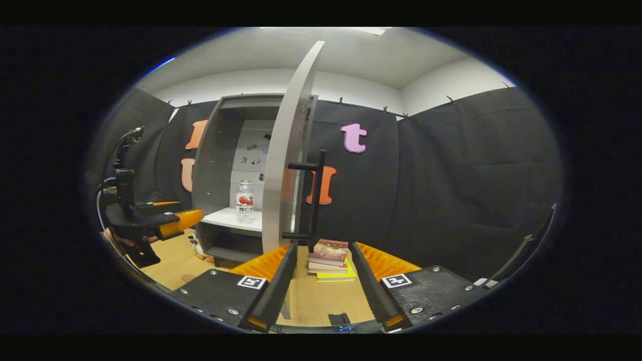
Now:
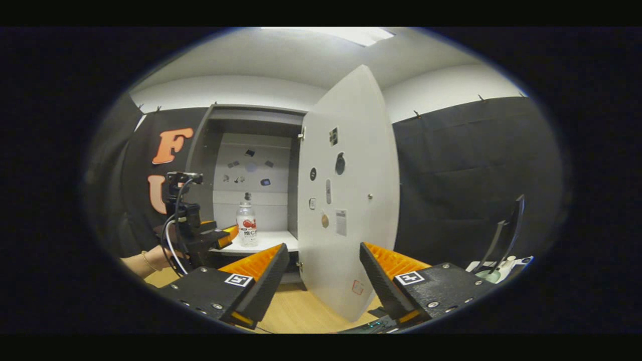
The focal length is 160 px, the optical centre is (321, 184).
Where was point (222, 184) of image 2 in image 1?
[240, 165]
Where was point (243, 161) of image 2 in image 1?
[260, 144]
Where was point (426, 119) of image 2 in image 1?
[461, 104]
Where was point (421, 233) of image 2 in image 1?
[446, 237]
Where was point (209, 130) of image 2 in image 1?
[223, 118]
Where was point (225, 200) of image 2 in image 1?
[242, 180]
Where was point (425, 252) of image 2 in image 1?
[444, 260]
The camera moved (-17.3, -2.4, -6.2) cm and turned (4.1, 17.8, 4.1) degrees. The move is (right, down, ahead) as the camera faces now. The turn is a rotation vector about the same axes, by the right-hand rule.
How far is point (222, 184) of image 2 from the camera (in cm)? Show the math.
Match in image 1: (240, 165)
Lens distortion: too large to triangulate
Depth ~ 67.7 cm
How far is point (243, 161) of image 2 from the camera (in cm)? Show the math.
Match in image 1: (260, 144)
Lens distortion: too large to triangulate
Depth ~ 74.7 cm
